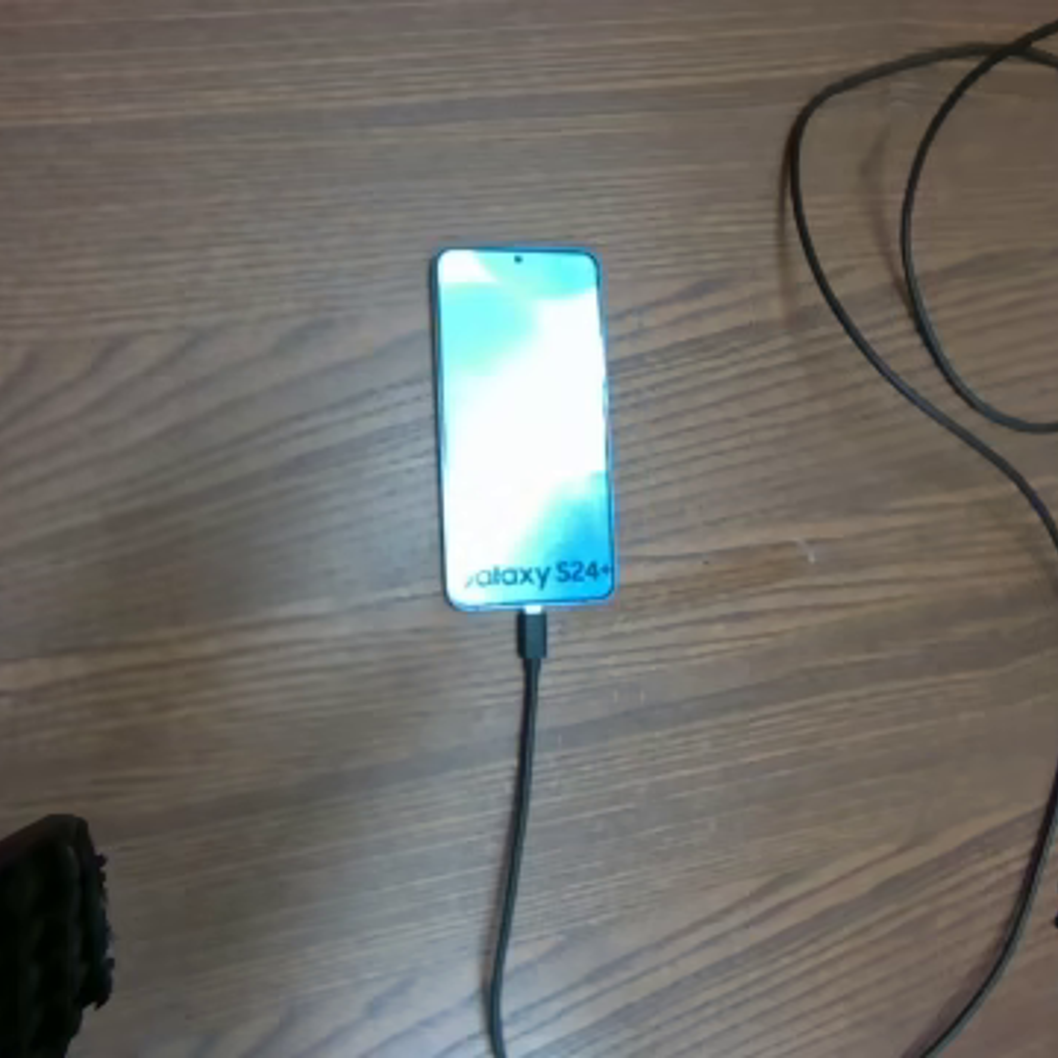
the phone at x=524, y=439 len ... 16 cm
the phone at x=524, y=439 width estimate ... 7 cm
